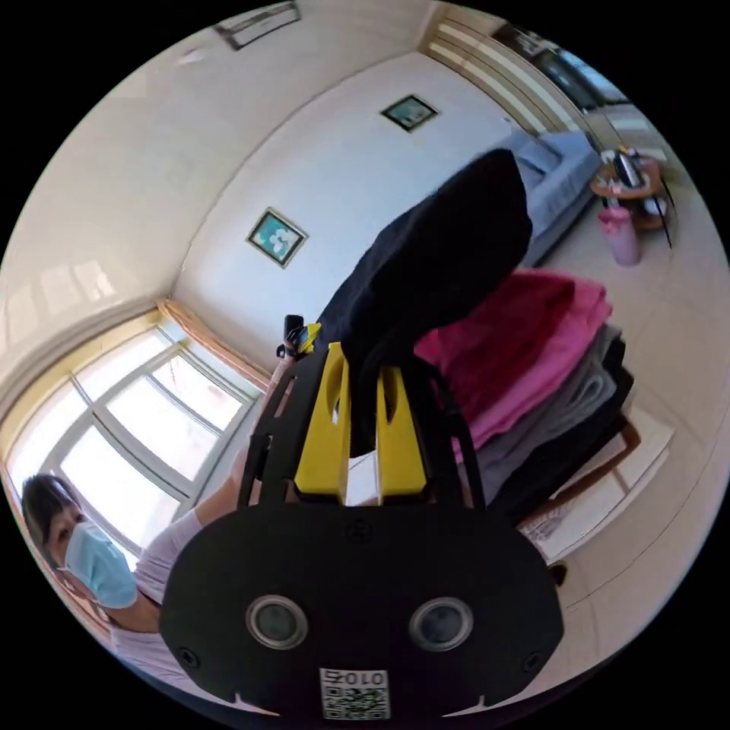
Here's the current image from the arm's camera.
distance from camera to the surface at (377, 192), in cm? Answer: 197 centimetres.
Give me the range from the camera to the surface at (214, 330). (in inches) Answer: 105 inches.
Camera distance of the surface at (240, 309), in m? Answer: 2.57 metres.
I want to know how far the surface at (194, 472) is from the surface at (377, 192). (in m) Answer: 3.65 metres.
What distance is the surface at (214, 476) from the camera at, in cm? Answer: 165 centimetres.
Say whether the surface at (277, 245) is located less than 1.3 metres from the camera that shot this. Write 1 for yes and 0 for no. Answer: 0
